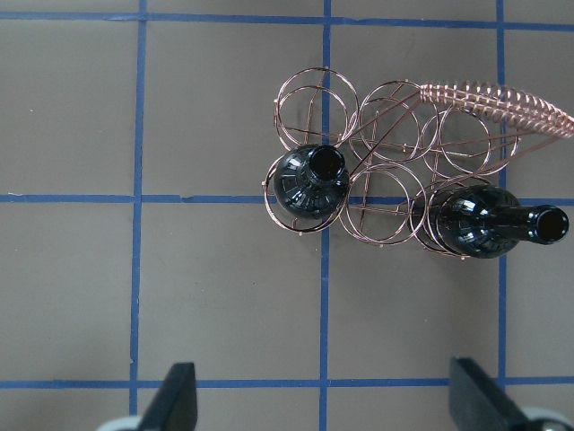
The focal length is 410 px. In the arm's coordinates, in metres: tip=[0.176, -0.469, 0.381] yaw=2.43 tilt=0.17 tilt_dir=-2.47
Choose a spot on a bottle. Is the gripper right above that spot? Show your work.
Bottle: at (311, 175)
Where the gripper would land: (290, 281)
Offset right in the image ≈ 0.009 m
Offset up in the image ≈ 0.096 m
Image right, in the arm's axes = (cos(yaw), sin(yaw)) = (cos(2.43), sin(2.43)) = (-0.757, 0.653)
Image up, in the arm's axes = (-sin(yaw), cos(yaw)) = (-0.653, -0.757)
Move = offset right × image right + offset up × image up = 0.009 × (-0.757, 0.653) + 0.096 × (-0.653, -0.757) = (-0.070, -0.067) m
New position = tip + move = (0.176, -0.469) + (-0.070, -0.067) = (0.106, -0.536) m
Distance to move = √((-0.070)² + (-0.067)²) = 0.097 m
Lined up (within 0.02 m)? 0.097 ≥ 0.02, so no
